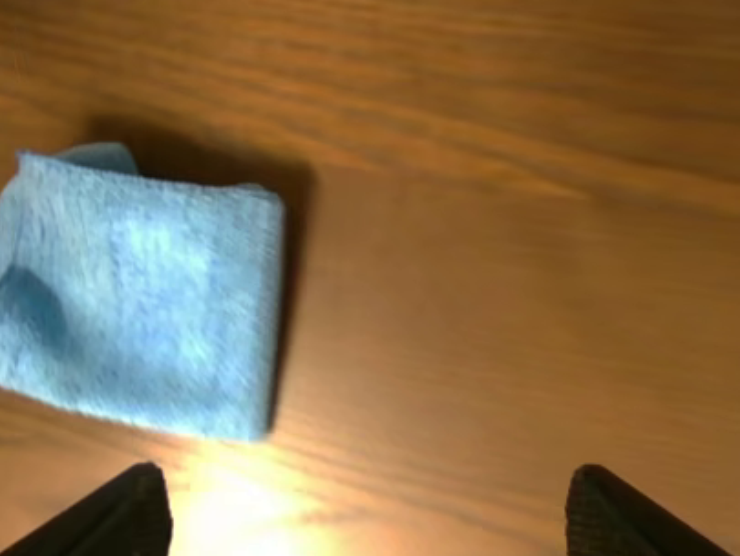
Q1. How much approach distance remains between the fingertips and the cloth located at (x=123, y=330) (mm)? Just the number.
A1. 199

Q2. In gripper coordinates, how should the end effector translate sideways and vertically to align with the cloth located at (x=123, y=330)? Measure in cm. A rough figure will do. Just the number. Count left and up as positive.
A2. (12, -7)

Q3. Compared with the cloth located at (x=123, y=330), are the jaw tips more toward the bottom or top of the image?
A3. bottom

